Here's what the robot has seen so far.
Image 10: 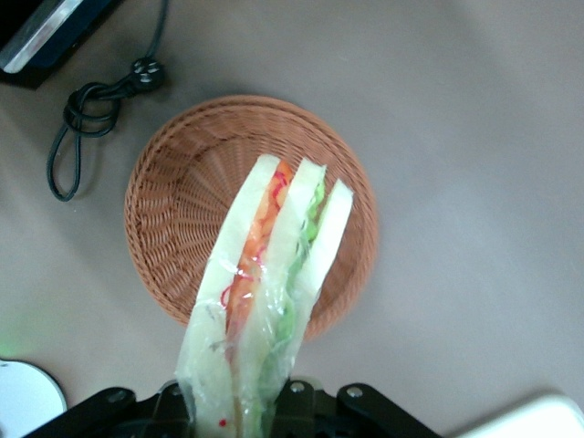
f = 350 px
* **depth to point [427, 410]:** 0.479 meters
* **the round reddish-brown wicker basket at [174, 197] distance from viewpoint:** 0.447 meters
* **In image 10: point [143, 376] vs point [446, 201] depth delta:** 0.099 meters
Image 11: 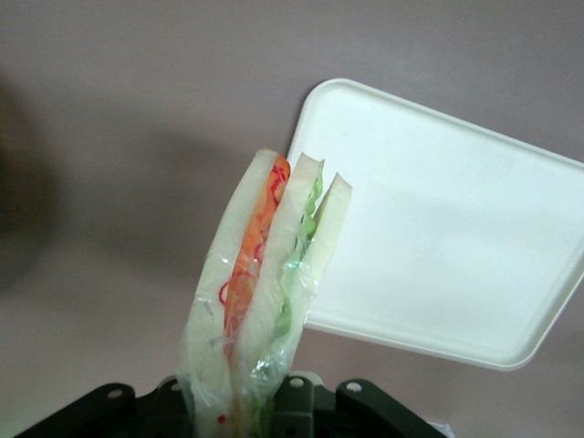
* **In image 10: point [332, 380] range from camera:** 0.487 meters
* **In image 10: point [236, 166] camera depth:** 0.431 meters
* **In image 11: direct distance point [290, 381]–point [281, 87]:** 0.293 meters
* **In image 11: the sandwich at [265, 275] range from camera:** 0.114 meters
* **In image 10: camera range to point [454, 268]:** 0.437 meters
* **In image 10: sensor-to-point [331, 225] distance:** 0.130 meters
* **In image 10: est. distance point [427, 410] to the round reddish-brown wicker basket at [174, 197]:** 0.442 meters
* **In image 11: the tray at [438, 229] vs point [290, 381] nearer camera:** Point [290, 381]
